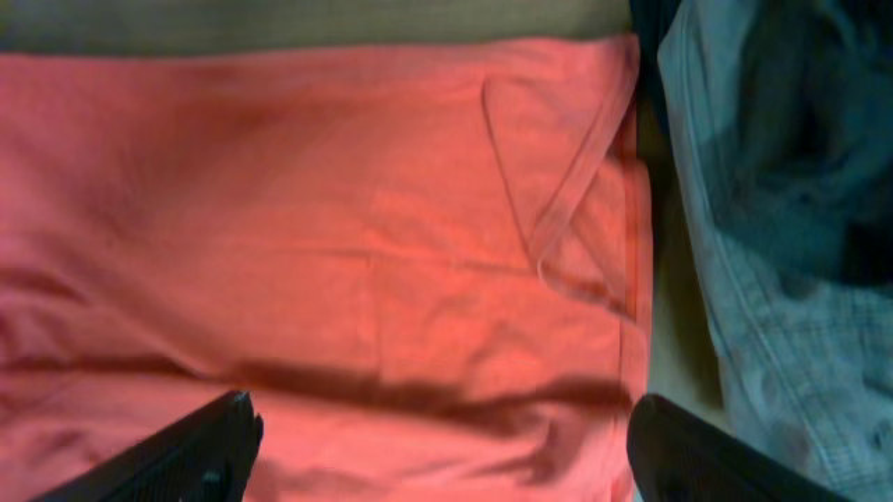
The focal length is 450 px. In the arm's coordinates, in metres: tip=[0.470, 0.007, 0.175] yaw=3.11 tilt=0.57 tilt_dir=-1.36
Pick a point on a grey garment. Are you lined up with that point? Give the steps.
Grey garment: pixel (801, 333)
Where the gripper would land: (489, 345)
Offset right in the picture ≈ 0.131 m
Offset up in the picture ≈ 0.013 m
Picture right, in the arm's axes = (cos(yaw), sin(yaw)) = (cos(3.11), sin(3.11)) = (-1.000, 0.032)
Picture up, in the arm's axes = (-sin(yaw), cos(yaw)) = (-0.032, -1.000)
Move = offset right × picture right + offset up × picture up = 0.131 × (-1.000, 0.032) + 0.013 × (-0.032, -1.000) = (-0.131, -0.009) m
New position = tip + move = (0.470, 0.007) + (-0.131, -0.009) = (0.339, -0.002) m
Length of the move = √((-0.131)² + (-0.009)²) = 0.131 m
Lined up (within 0.02 m)? 0.131 ≥ 0.02, so no
